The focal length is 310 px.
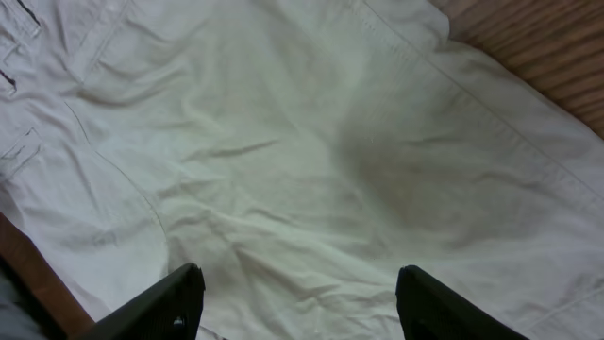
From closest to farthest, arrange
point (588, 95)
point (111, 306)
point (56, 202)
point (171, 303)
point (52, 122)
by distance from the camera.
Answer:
point (171, 303), point (588, 95), point (52, 122), point (56, 202), point (111, 306)

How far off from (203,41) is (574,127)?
25.5 cm

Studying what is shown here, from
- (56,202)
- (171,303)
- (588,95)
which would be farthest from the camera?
(56,202)

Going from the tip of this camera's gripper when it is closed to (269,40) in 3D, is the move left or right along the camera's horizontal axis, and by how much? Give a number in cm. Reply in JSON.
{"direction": "left", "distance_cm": 2.1}

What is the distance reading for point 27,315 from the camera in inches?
19.24

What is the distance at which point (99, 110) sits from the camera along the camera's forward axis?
0.989 ft

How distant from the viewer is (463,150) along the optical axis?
0.204 meters

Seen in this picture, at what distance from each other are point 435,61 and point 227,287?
293mm

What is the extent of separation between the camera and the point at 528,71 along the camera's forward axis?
0.579 ft

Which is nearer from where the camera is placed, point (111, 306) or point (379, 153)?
point (379, 153)

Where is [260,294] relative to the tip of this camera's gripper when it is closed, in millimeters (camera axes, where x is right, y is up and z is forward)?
(-41, -97, 226)

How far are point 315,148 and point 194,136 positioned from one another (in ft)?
0.370

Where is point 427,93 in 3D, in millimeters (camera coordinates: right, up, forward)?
(83, 49, 199)

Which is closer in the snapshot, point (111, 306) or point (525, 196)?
point (525, 196)

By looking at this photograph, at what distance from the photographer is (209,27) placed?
9.12 inches

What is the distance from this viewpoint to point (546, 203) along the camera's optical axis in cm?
19.8

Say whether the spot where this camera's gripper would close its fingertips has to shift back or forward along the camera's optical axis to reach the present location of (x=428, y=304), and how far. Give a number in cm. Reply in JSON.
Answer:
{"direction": "back", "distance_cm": 2.2}

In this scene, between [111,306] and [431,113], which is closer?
[431,113]

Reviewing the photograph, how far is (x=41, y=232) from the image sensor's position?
0.425 m

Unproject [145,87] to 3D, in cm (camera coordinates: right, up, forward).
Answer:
(-13.7, 7.3, 27.2)

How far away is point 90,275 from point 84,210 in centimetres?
11.4

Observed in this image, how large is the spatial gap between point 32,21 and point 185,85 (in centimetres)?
17.5

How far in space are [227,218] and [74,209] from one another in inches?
8.91

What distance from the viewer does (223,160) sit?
0.273m

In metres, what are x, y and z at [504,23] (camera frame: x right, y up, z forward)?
(0.116, 0.083, 0.172)

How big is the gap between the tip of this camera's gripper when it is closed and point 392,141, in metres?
0.149

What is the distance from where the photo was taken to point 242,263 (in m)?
0.314
